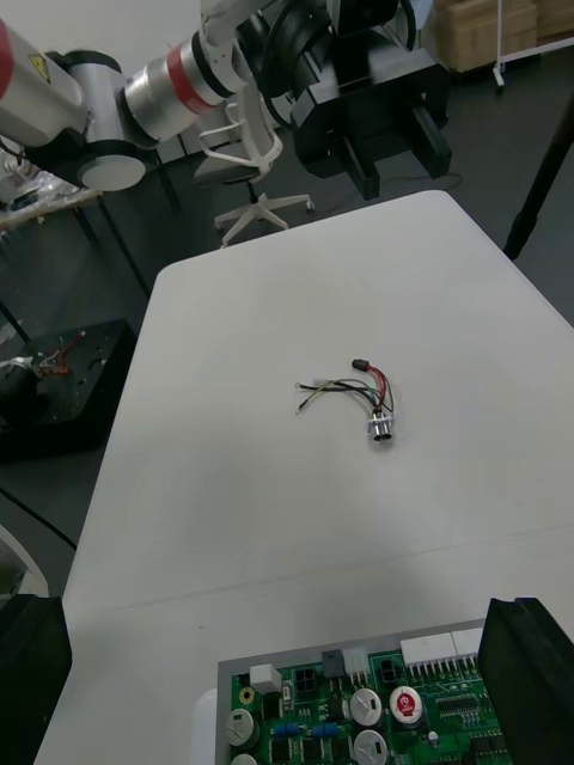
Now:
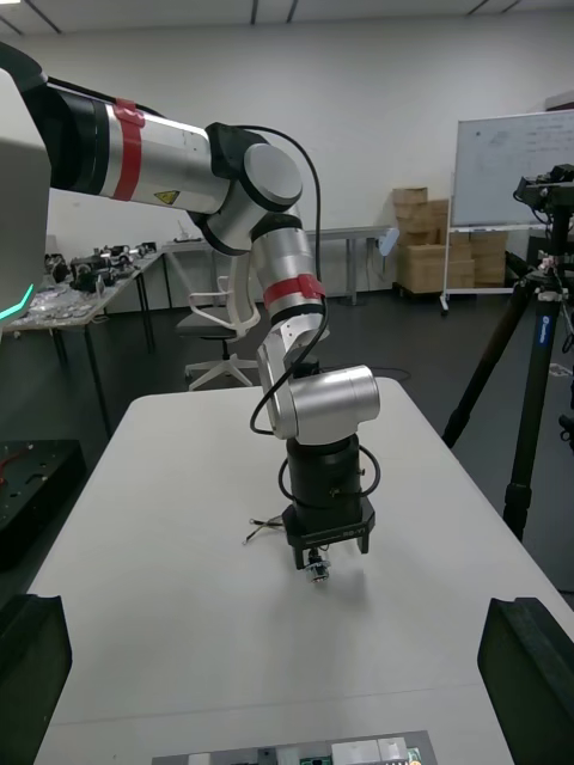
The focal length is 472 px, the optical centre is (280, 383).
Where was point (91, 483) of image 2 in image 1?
[133, 369]
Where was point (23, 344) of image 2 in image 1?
[51, 229]
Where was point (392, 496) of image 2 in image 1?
[451, 333]
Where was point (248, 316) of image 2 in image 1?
[268, 146]
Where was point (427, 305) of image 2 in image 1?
[477, 84]
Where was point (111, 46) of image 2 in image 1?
out of view
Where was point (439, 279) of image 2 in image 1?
[491, 44]
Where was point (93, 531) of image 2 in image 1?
[144, 418]
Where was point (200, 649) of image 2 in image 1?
[265, 523]
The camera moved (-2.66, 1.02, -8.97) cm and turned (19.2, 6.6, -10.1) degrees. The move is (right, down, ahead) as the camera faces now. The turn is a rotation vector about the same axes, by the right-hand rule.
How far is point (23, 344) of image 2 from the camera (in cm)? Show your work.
Match in image 1: (51, 229)
Lens distortion: small
With the camera's turn undone = (51, 229) rotated by (-19.2, -6.6, 10.1) degrees = (15, 346)
Disparity in x = 15 - 23 = -8 px, too small to triangulate
Depth by eye ~ 435.5 cm
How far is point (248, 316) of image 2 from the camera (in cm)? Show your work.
Match in image 1: (268, 146)
Lens distortion: small
With the camera's turn undone = (268, 146) rotated by (-19.2, -6.6, 10.1) degrees = (242, 317)
Disparity in x = 242 - 248 = -6 px, too small to triangulate
Depth by eye ~ 301.0 cm
